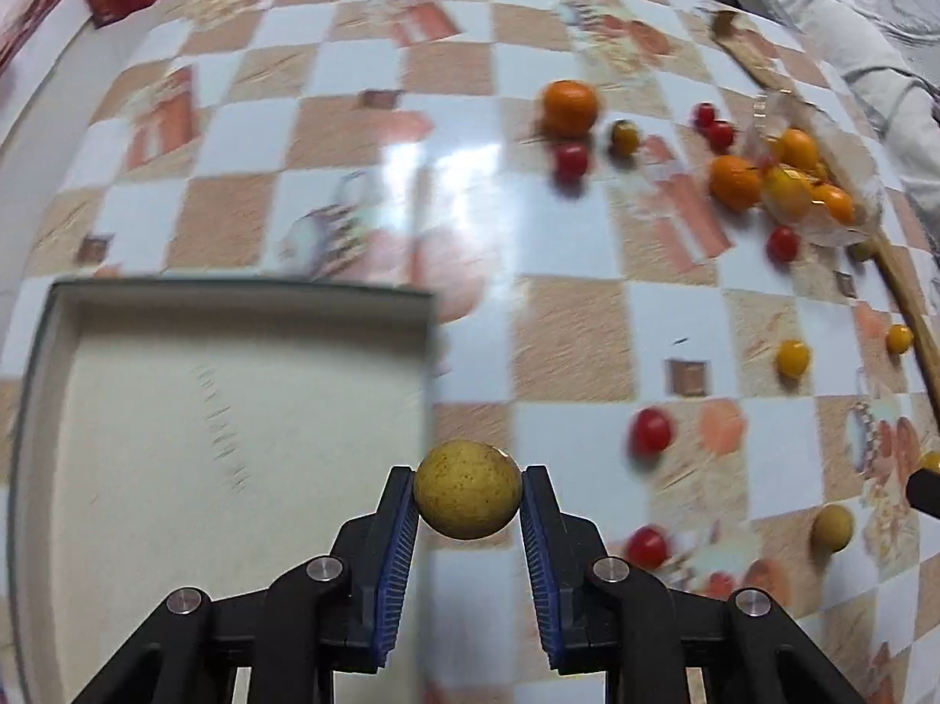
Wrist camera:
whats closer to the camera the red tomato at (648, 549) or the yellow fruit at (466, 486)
the yellow fruit

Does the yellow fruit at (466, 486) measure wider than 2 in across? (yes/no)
no

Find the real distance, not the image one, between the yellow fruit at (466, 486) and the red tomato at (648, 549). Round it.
5 in

